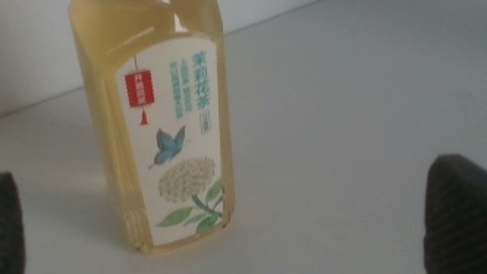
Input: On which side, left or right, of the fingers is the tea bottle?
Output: It's left for the tea bottle.
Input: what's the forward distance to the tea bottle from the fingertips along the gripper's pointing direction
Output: Approximately 136mm.
